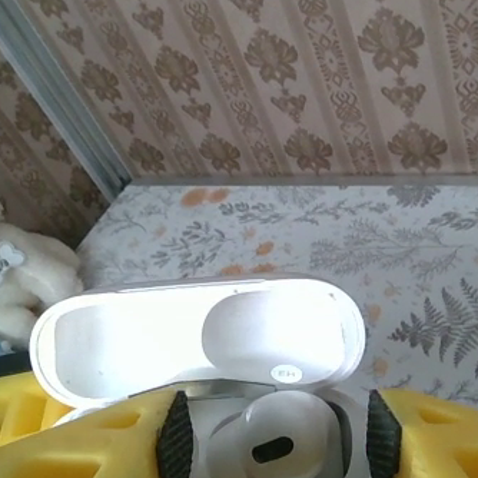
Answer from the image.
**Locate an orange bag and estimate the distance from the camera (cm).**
Orange bag not found

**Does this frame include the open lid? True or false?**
True

